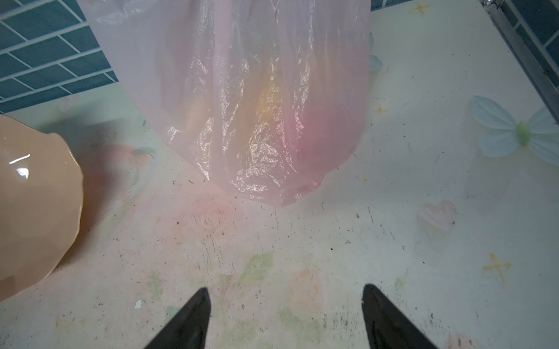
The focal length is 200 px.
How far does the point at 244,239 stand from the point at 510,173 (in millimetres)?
330

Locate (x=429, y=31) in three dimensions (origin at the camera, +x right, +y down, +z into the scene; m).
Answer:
(0.238, -0.213, 0.322)

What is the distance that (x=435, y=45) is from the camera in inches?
12.26

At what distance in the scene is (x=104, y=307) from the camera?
278 mm

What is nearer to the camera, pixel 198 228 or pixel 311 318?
pixel 311 318

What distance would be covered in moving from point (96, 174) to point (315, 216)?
391mm

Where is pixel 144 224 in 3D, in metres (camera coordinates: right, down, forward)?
(-0.205, 0.072, 0.310)

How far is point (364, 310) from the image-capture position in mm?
86

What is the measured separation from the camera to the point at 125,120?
15.74 inches

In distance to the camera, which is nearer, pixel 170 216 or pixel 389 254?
pixel 389 254

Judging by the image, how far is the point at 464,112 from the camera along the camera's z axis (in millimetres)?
266

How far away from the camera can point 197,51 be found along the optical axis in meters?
0.190

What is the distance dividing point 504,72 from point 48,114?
2.753 feet

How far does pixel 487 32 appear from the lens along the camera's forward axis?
30.0cm

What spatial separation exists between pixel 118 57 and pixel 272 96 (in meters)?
0.134

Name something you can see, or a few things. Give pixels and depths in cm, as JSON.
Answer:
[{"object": "fruits", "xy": [265, 98], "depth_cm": 19.3}]

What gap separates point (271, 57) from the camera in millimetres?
179

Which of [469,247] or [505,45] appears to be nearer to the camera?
[469,247]
